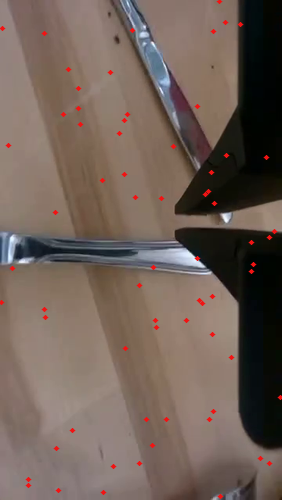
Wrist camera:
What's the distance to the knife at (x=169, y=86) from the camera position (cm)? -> 15.5 centimetres.
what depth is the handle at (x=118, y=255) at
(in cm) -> 12.7 centimetres.
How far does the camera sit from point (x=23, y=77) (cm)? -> 11.4 centimetres.
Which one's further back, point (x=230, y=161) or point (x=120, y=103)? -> Point (x=120, y=103).
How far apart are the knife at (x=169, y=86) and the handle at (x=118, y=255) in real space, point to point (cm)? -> 11.2 centimetres.
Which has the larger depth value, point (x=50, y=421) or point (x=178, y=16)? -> Point (x=178, y=16).
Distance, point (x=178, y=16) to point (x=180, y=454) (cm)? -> 26.9 centimetres.
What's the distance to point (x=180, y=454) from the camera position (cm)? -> 13.3 centimetres.
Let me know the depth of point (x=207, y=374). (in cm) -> 14.9 centimetres.
